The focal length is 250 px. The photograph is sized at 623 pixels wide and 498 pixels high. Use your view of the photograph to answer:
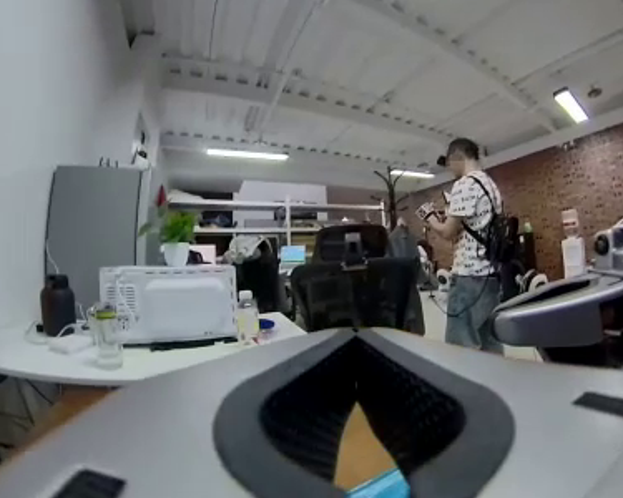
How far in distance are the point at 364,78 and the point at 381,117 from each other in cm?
84.7

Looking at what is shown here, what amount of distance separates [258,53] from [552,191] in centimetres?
462.1

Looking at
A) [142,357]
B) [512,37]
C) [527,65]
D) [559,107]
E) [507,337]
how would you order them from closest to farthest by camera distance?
1. [507,337]
2. [142,357]
3. [512,37]
4. [527,65]
5. [559,107]

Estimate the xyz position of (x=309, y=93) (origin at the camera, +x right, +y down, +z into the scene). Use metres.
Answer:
(-0.058, -1.767, 2.532)

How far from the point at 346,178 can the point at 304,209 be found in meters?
0.972

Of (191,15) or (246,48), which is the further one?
(246,48)

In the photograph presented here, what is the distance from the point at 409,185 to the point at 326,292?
393.2cm

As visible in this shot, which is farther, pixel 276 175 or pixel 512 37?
pixel 276 175

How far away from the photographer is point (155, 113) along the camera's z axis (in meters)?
1.966

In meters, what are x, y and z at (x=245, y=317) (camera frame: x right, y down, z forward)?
(-0.200, 0.209, 0.760)

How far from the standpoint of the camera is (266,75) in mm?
2182

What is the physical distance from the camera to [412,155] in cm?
406.1

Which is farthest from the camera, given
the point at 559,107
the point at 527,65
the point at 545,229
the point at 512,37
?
the point at 545,229

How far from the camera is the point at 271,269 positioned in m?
2.172

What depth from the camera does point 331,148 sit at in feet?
13.246

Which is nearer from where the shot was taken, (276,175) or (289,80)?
(289,80)

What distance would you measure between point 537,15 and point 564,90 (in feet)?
2.983

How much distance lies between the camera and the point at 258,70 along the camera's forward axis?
82.10 inches

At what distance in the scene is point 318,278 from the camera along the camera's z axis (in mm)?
984

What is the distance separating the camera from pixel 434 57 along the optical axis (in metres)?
1.787

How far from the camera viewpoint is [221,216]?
3665mm

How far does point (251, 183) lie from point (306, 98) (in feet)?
5.800

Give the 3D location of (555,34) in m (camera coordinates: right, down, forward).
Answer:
(2.175, -1.866, 1.077)
